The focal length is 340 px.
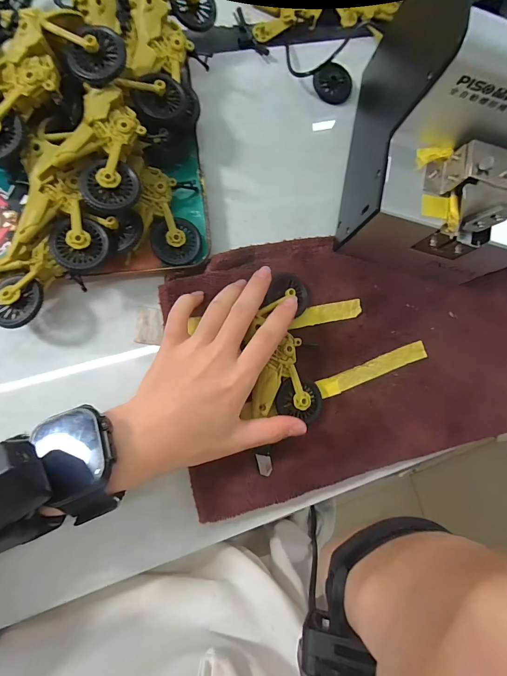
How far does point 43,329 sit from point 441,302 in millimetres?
329

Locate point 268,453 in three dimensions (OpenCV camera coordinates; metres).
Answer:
(0.012, 0.089, 0.266)

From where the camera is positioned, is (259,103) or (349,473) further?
(259,103)

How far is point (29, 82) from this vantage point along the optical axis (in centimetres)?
21.8

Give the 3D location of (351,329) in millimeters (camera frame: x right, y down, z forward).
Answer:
(83, -7, 292)

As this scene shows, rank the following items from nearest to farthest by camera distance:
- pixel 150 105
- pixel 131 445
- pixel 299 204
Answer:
pixel 131 445 < pixel 150 105 < pixel 299 204

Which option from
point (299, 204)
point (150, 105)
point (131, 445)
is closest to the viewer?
point (131, 445)

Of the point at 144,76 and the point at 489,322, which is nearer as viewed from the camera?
the point at 144,76

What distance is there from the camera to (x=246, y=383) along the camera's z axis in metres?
0.234

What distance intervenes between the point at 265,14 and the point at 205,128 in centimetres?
12.8

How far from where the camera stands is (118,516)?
25.4cm

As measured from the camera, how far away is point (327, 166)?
1.018 feet

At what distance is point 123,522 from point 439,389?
10.96 inches

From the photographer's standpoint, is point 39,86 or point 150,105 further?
point 150,105

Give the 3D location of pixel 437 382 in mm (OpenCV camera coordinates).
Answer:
(162, 39, 302)

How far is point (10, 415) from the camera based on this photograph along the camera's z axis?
252 mm

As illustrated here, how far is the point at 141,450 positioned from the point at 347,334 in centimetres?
18.3

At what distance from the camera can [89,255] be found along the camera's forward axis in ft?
0.837

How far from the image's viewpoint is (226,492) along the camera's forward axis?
0.847ft

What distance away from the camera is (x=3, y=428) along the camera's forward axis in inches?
9.83

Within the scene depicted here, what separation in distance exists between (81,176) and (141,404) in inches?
6.16

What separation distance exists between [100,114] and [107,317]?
14.1cm

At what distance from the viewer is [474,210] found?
23.0cm
